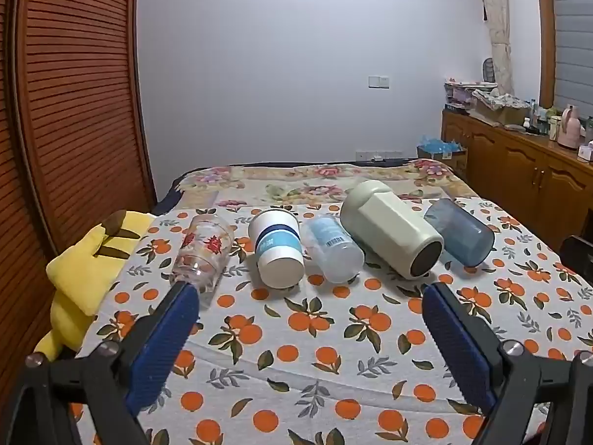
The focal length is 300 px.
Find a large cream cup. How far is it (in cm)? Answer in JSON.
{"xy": [392, 234], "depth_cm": 35.2}
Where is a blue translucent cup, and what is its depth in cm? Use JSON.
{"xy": [460, 232], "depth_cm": 37.2}
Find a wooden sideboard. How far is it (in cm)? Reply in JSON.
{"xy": [534, 166], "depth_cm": 133.5}
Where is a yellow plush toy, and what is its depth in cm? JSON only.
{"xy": [86, 269], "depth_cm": 45.3}
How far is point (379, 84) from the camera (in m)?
2.187
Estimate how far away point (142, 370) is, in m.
0.063
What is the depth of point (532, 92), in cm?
166.2
